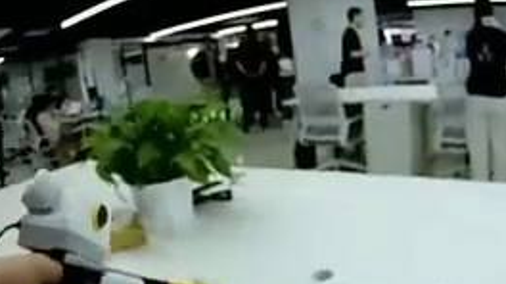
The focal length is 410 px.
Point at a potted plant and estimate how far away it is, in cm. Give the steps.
Location: (163, 146)
Endpoints: (130, 186), (219, 106)
Size in the image = sqrt((219 - 130)^2 + (186 - 106)^2) = 120 px
Actual size: about 28.3 cm
Distance = focal length * actual size / size in the image = 410 * 28.3 / 120 = 96.7 cm
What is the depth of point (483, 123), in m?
2.456
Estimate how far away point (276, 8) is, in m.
5.516
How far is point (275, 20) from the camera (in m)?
5.583
